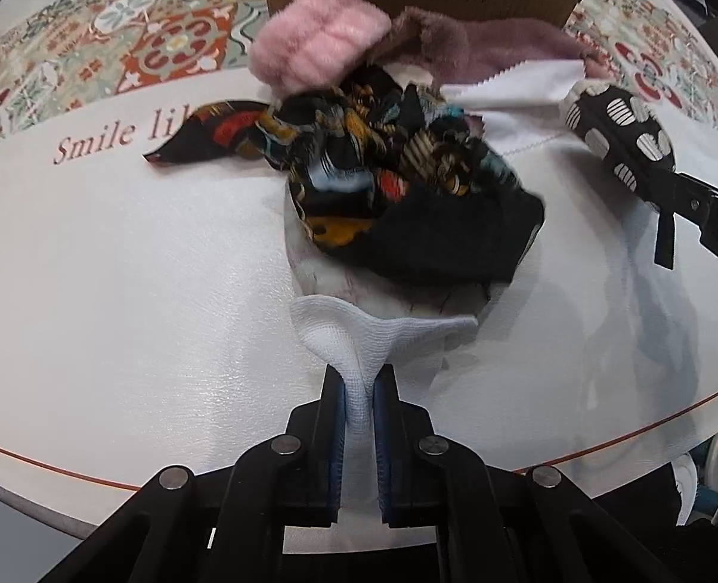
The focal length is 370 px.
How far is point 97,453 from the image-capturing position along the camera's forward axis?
15.4cm

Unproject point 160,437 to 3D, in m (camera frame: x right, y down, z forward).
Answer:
(-0.103, 0.077, 0.160)

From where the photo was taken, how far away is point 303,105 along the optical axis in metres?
0.148

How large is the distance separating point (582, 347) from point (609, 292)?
0.042 meters

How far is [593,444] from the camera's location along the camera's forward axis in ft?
0.546

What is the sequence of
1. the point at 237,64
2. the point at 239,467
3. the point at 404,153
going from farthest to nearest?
1. the point at 237,64
2. the point at 404,153
3. the point at 239,467

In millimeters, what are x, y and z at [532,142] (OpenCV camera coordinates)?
(115, -98, 208)

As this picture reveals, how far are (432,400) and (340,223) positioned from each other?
0.095m

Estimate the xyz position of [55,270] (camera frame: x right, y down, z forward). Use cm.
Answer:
(-19.7, -1.2, 17.7)

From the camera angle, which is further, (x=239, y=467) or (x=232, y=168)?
(x=232, y=168)

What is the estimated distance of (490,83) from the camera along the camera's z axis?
0.191m

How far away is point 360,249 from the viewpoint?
0.463ft

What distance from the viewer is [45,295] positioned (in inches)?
6.81

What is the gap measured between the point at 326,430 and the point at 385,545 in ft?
0.377

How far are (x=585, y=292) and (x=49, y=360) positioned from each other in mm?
329

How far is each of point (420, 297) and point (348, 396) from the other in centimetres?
5.7

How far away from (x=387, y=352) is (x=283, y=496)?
57 millimetres

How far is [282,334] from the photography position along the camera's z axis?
175 mm

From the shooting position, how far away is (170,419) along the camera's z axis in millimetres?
162

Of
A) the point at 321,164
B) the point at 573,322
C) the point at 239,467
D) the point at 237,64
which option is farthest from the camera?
the point at 237,64

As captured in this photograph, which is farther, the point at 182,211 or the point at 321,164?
the point at 182,211

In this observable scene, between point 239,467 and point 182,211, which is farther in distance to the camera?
point 182,211

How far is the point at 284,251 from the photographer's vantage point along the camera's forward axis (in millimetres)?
185
